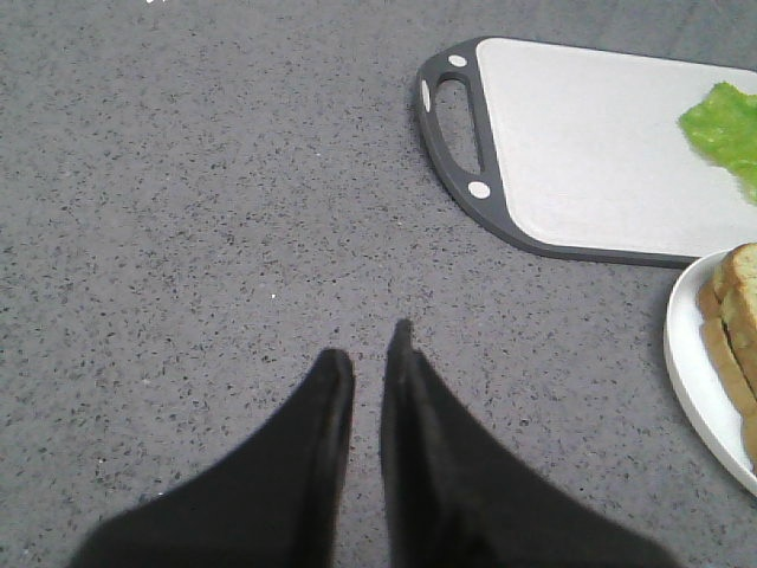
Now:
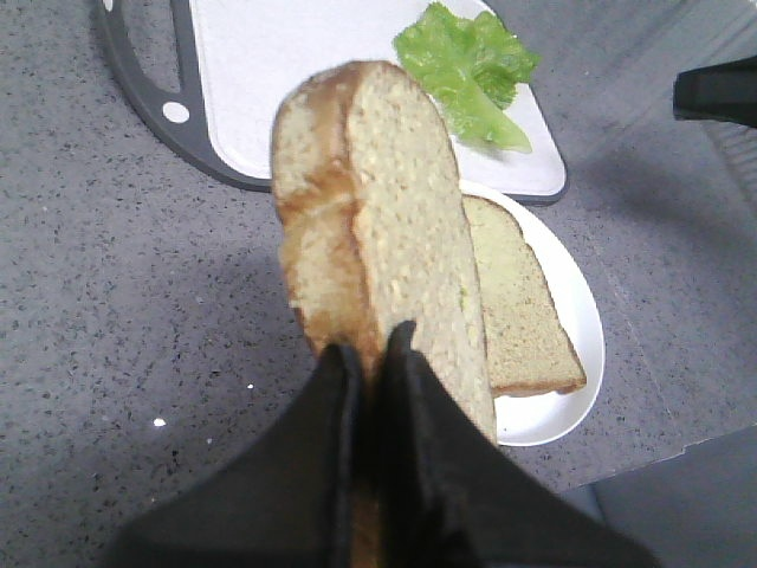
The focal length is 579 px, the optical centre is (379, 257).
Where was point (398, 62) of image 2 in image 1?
[685, 139]
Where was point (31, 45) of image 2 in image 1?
[368, 143]
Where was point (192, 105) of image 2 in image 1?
[492, 184]
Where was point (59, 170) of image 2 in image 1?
[390, 236]
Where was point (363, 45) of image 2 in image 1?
[647, 126]
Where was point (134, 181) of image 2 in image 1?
[446, 246]
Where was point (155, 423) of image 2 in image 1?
hidden
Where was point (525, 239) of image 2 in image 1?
out of view
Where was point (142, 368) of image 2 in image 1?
hidden
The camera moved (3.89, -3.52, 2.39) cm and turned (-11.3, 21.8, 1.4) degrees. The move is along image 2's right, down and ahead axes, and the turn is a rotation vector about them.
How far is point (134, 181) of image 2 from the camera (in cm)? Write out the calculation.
In image 1: (446, 246)
Lens distortion: small
With the camera's turn undone = (446, 246) rotated by (11.3, -21.8, -1.4) degrees = (218, 127)
Disparity in x = 218 − 134 = 84 px
Pixels from centre = 218 − 379 = -161 px
Depth = (focal length × move right − pixels from centre × move ahead) ÷ disparity = (579 × 3.89 − (-161) × 2.39) ÷ 84 = (2252.31 − (-384.79)) ÷ 84 = 2637.1 ÷ 84 = 31.4 cm
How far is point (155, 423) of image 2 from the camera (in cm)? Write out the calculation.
In image 1: hidden, so can't triangulate
Depth by eye ≈ 26.7 cm
